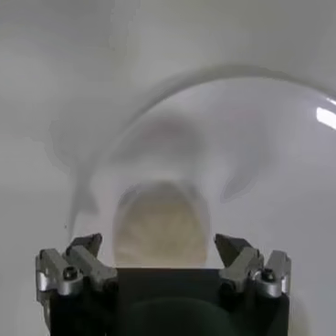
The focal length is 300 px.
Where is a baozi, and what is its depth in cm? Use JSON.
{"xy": [158, 228], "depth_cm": 27.5}
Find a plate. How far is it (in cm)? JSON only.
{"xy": [306, 183], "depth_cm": 28.1}
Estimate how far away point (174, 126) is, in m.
0.269
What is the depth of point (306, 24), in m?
0.298
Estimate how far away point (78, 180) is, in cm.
28.1
